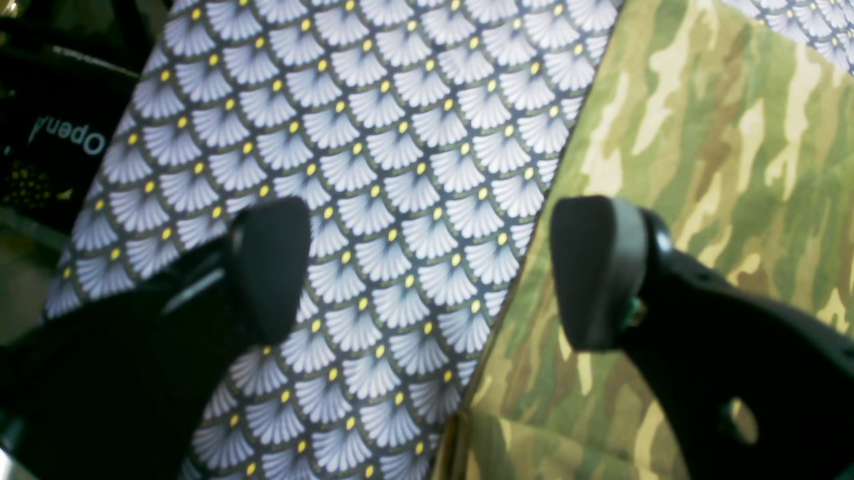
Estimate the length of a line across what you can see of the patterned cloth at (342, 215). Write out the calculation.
Physical size ≈ 24.6 cm
Edge pixels: (118, 126), (513, 284)
Apparent size = √((513 − 118)² + (284 − 126)²) = 425 px
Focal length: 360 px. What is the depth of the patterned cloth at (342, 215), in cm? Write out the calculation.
Depth = focal length × physical size / apparent size = 360 × 24.6 / 425 = 20.8 cm
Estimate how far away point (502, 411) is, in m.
0.189
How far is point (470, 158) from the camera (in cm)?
20.3
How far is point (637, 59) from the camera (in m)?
0.206
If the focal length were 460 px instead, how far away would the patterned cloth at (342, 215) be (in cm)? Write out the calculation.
Depth = focal length × physical size / apparent size = 460 × 24.6 / 425 = 26.6 cm
